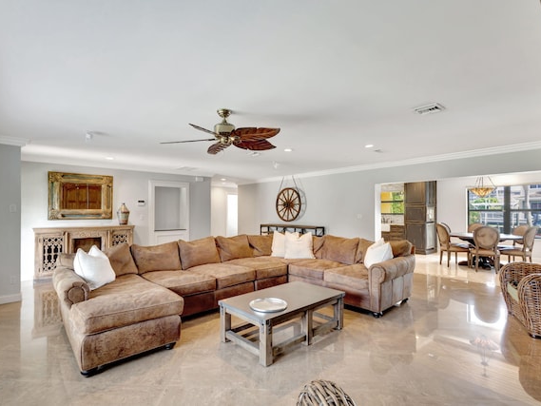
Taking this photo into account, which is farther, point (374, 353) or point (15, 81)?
point (374, 353)

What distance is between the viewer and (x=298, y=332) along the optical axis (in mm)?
3177

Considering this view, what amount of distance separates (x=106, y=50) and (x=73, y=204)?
5.13 m

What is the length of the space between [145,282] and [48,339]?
1022 mm

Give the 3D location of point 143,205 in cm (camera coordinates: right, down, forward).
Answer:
(-298, 7, 684)

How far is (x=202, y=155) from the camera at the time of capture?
535cm

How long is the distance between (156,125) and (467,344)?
159 inches

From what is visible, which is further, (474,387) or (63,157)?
(63,157)

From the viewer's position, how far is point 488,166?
5.02 meters

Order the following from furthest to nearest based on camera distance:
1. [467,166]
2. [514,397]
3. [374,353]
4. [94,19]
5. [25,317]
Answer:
[467,166], [25,317], [374,353], [514,397], [94,19]

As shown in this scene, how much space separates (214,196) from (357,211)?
5.80 meters

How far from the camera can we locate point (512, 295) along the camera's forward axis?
3567 mm

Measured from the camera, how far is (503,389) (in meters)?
2.24

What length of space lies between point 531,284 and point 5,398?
4.71 meters

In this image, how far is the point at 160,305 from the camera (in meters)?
2.69

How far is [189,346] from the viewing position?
9.27 feet

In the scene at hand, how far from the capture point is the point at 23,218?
5.43 meters

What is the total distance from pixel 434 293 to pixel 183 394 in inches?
164

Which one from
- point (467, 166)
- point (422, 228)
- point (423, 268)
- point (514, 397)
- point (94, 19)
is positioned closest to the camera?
point (94, 19)

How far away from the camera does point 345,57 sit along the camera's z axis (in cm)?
200

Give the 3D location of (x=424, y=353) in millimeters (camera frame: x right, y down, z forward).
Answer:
(1406, 1375, 2766)

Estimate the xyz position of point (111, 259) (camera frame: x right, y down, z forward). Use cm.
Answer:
(-202, 71, 372)

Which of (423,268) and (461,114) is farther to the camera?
(423,268)
